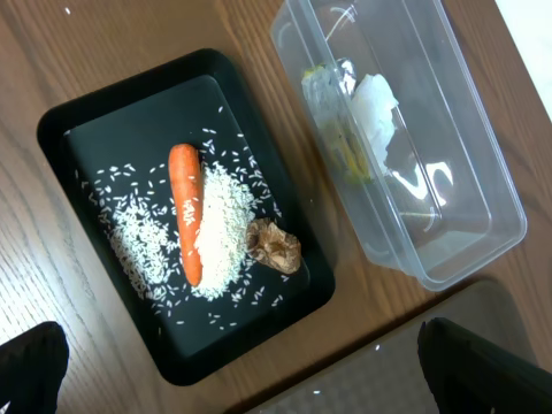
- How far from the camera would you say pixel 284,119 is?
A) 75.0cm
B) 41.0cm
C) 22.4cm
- B
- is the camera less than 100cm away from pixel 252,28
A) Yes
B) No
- A
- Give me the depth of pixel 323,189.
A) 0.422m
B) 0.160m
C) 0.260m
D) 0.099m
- A
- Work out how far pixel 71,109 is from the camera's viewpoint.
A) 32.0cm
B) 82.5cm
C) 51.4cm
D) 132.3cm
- A
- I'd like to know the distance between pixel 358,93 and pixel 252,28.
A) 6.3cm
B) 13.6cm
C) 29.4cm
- B
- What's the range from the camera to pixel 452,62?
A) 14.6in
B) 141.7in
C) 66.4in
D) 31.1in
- A
